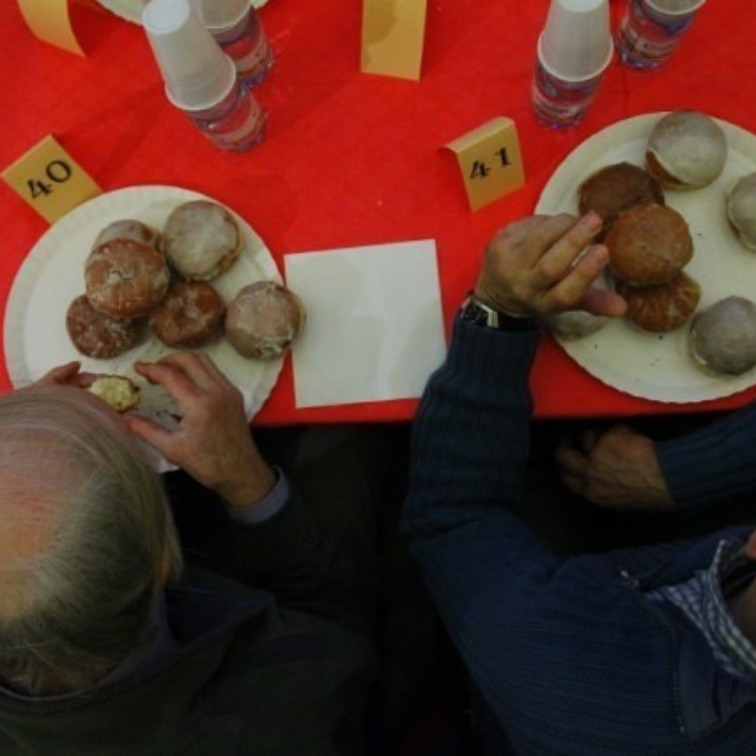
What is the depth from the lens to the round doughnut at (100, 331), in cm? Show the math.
Opposite edges: (67, 308), (140, 340)
True span across the view ~ 9.3 cm
Span in pixels = sqrt((140 - 67)**2 + (340 - 308)**2) = 80 px
Focal length ~ 870 px
Distance = focal length * true span / span in pixels = 870 * 9.3 / 80 = 101.1 cm
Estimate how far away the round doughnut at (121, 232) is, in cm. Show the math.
Opposite edges: (95, 238), (159, 237)
True span across the view ~ 7.5 cm
Span in pixels = sqrt((159 - 95)**2 + (238 - 237)**2) = 64 px
Distance = focal length * true span / span in pixels = 870 * 7.5 / 64 = 102.0 cm
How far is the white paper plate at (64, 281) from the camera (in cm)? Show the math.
Opposite edges: (13, 281), (281, 281)
True span across the view ~ 32.3 cm
Span in pixels = 281 - 13 = 268 px
Distance = focal length * true span / span in pixels = 870 * 32.3 / 268 = 104.9 cm
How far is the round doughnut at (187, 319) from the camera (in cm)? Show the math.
Opposite edges: (149, 318), (225, 318)
True span across the view ~ 8.7 cm
Span in pixels = 225 - 149 = 76 px
Distance = focal length * true span / span in pixels = 870 * 8.7 / 76 = 99.6 cm
